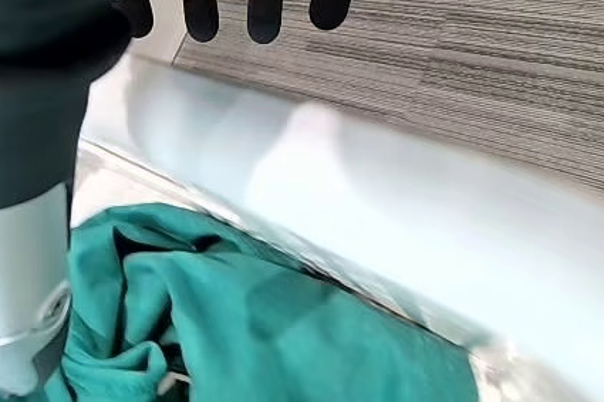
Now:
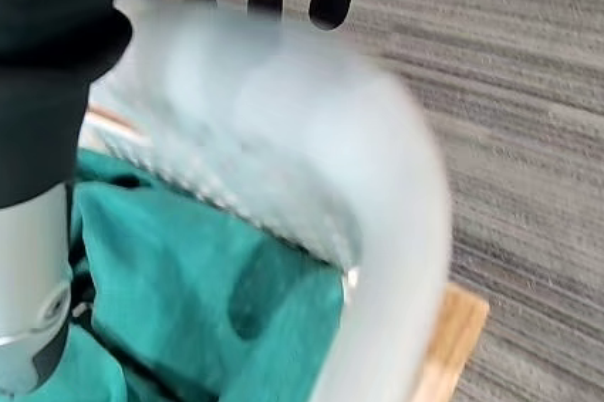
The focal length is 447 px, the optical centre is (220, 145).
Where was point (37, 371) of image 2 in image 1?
on the gripper
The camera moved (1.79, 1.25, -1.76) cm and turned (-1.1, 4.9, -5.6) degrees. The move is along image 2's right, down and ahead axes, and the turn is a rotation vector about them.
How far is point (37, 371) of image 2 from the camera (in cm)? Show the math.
Same point in image 1: it moves with the camera, so can't triangulate
Estimated depth ~ 7.8 cm
